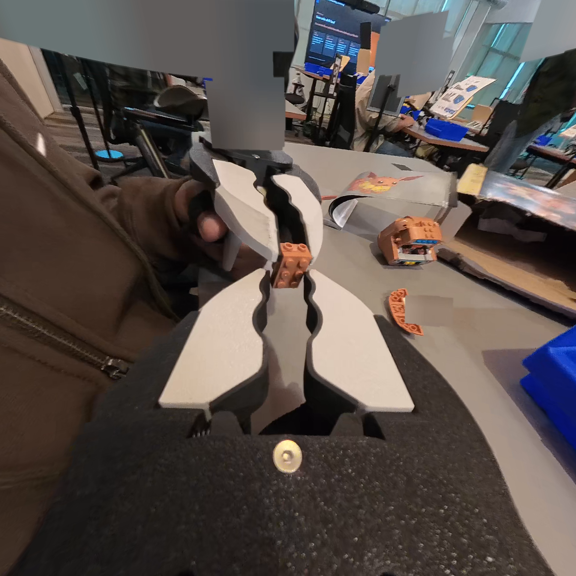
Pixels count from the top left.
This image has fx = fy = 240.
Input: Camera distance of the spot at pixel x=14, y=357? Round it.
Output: 10 cm.
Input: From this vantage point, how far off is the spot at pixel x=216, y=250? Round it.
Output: 23 cm.
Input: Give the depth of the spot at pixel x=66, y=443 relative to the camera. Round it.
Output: 10 cm.
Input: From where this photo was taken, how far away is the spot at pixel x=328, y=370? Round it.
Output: 7 cm.
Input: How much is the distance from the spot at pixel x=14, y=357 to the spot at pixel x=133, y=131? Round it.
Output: 49 cm.
